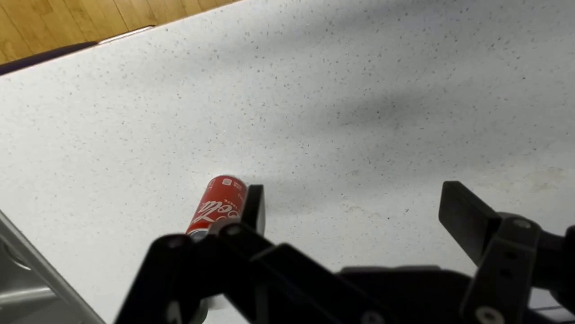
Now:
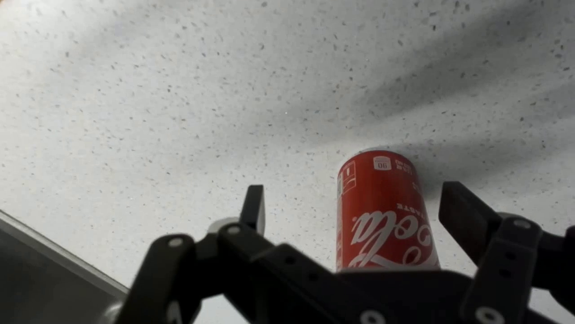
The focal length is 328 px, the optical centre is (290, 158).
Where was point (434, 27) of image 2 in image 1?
[252, 124]
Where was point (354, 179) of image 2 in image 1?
[211, 187]
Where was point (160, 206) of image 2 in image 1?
[94, 190]
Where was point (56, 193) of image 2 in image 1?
[20, 169]
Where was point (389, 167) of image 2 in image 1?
[229, 184]
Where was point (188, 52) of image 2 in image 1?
[138, 108]
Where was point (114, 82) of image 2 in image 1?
[92, 112]
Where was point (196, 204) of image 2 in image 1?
[119, 192]
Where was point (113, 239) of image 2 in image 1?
[49, 211]
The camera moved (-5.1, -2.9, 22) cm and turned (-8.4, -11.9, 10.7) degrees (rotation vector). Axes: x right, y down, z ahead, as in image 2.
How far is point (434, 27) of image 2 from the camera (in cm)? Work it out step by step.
Same point in image 1: (252, 124)
Lens distortion: small
Corrected for the turn = (252, 124) rotated by (8.4, 11.9, -10.7) degrees = (310, 76)
Parallax in x = 310 - 434 = -124 px
Pixels from centre = 310 - 290 = 20 px
Depth = (focal length * move right - pixels from centre * move ahead) / parallax = (328 * (-5.1) - 20 * 22) / (-124) = (-1672.8 - 440) / (-124) = -2112.8 / (-124) = 17.0 cm
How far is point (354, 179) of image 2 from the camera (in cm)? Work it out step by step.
Same point in image 1: (211, 187)
Lens distortion: small
Corrected for the turn = (211, 187) rotated by (8.4, 11.9, -10.7) degrees = (283, 146)
Parallax in x = 283 - 354 = -71 px
Pixels from centre = 283 - 290 = -7 px
Depth = (focal length * move right - pixels from centre * move ahead) / parallax = (328 * (-5.1) - (-7) * 22) / (-71) = (-1672.8 - (-154)) / (-71) = -1518.8 / (-71) = 21.4 cm
